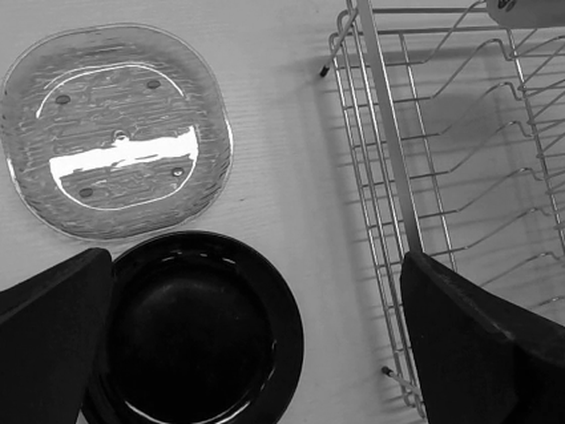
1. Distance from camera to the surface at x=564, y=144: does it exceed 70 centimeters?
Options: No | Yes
No
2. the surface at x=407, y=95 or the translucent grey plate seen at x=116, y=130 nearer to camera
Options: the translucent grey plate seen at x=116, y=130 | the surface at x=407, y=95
the translucent grey plate seen at x=116, y=130
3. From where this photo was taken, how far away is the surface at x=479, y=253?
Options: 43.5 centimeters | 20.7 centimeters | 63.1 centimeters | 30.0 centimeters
43.5 centimeters
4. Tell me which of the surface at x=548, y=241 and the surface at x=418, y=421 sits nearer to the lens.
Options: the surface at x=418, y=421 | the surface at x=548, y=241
the surface at x=418, y=421
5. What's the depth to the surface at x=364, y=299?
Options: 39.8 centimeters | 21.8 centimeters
39.8 centimeters
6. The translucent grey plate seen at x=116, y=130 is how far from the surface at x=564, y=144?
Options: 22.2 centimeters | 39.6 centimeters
39.6 centimeters
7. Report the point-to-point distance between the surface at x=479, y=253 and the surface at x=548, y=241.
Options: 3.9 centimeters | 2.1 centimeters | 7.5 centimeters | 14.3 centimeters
7.5 centimeters
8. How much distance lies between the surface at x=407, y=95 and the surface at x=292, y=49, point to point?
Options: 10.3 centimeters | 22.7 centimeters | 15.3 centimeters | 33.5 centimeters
10.3 centimeters
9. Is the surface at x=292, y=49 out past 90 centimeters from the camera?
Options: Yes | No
No
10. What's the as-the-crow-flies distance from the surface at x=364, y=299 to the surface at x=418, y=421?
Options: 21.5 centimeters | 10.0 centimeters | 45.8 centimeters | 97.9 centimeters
10.0 centimeters
